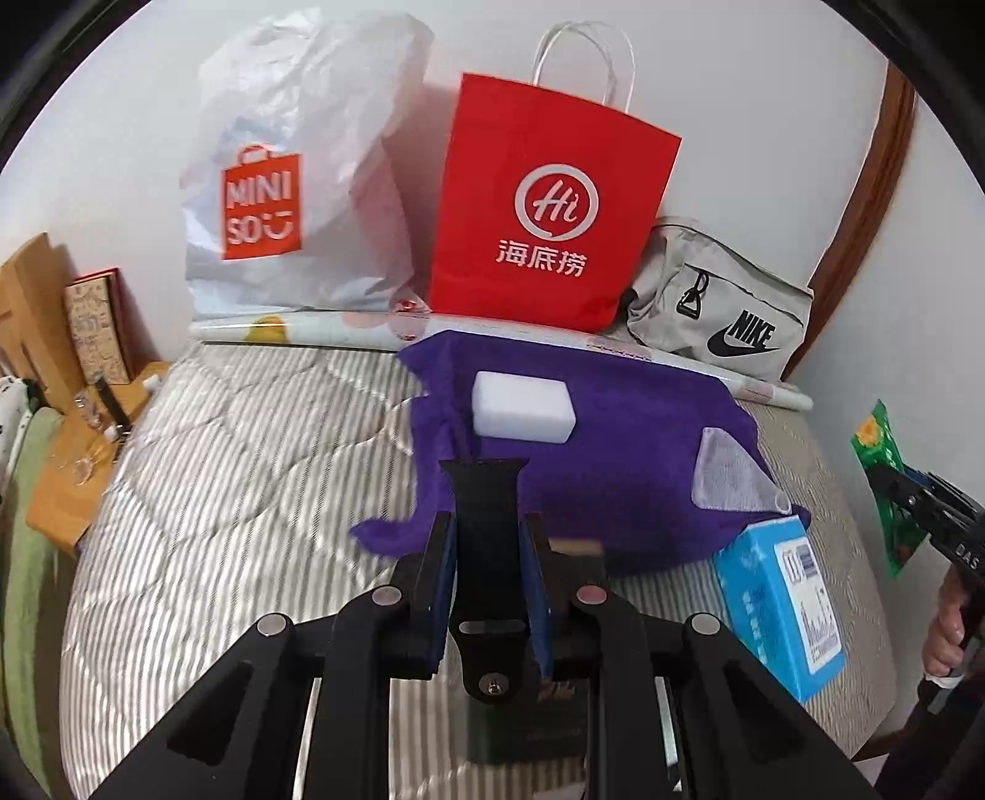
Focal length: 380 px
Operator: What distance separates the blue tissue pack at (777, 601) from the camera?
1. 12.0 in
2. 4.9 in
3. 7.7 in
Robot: 3
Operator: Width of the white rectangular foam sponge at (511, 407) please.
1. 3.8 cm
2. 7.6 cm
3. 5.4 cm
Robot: 3
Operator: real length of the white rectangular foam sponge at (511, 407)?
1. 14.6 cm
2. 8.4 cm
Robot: 2
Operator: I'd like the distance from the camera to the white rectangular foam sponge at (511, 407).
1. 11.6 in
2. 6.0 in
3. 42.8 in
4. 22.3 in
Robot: 1
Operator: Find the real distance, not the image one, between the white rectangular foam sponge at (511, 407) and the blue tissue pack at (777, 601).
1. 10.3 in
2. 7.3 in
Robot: 1
